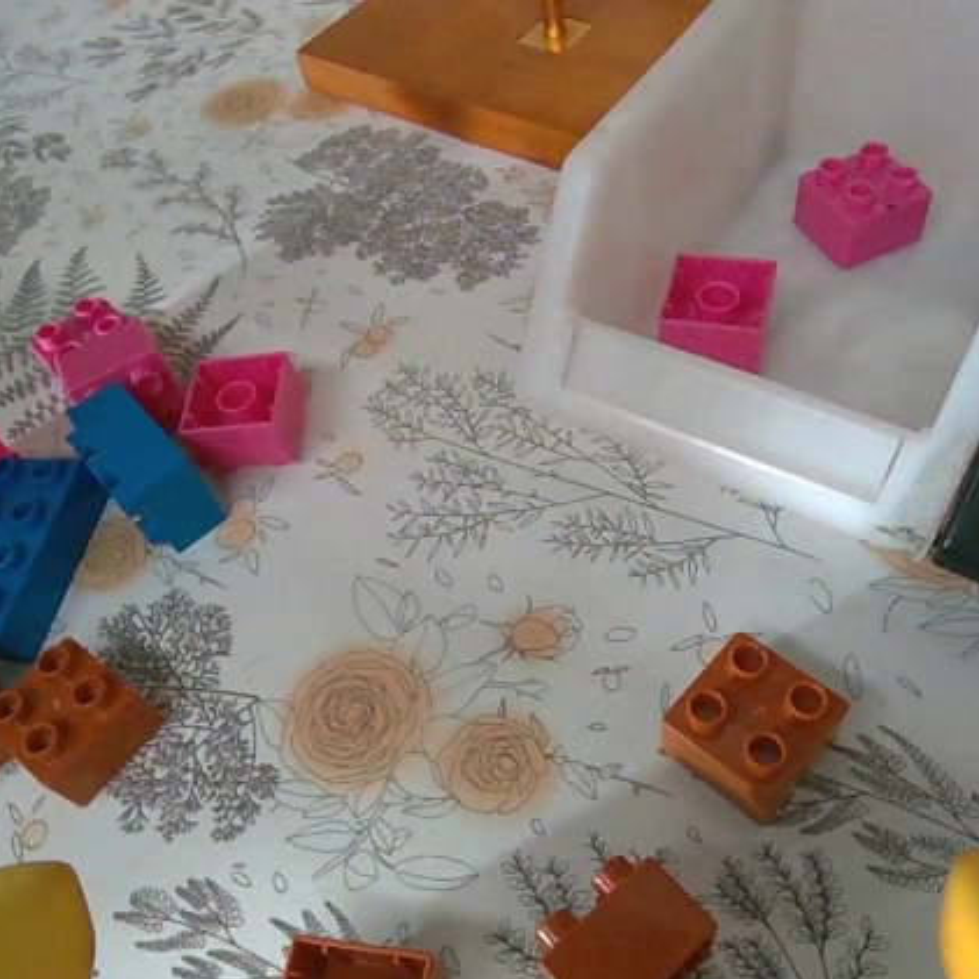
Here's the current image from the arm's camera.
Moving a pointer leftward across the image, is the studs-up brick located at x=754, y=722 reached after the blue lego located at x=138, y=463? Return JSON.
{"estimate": "no"}
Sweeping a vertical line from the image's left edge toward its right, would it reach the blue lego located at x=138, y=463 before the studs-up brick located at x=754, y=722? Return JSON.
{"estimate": "yes"}
